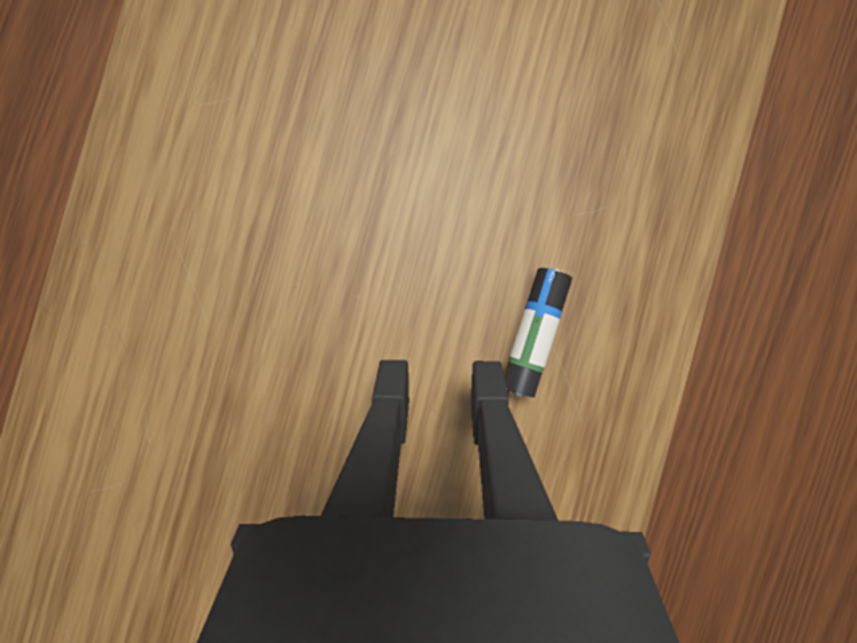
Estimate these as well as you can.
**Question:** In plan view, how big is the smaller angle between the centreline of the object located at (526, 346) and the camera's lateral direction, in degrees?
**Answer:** 72

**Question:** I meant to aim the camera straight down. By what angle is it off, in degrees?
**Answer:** 4

